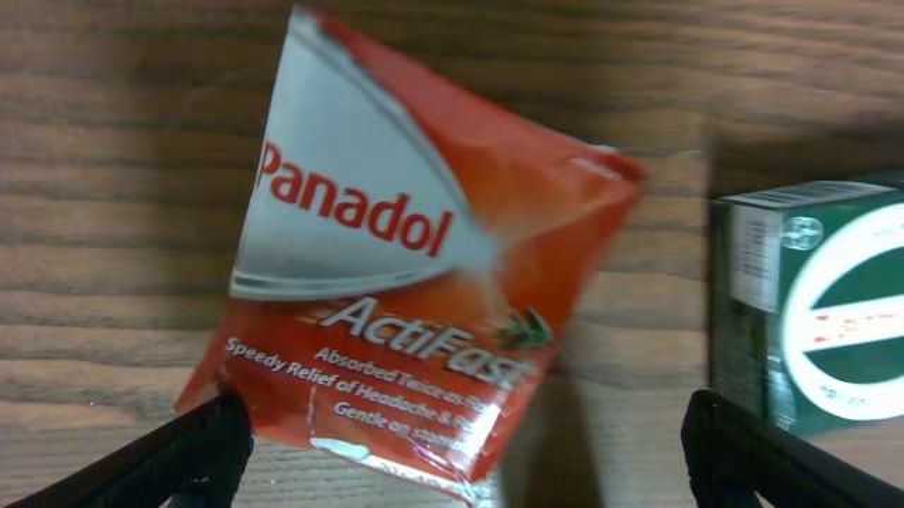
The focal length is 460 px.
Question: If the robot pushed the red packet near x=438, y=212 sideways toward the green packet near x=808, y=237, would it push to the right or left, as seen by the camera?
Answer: right

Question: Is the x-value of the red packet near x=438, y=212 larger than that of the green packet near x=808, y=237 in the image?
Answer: no

